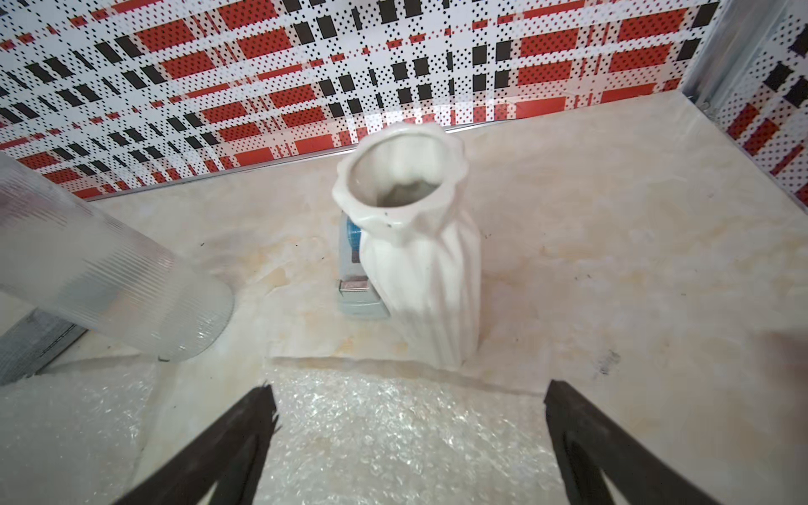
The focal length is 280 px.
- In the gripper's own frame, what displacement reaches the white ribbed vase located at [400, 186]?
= left: 0.4 cm, up: 5.2 cm, forward: 7.0 cm
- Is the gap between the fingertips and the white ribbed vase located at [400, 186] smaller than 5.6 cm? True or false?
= false
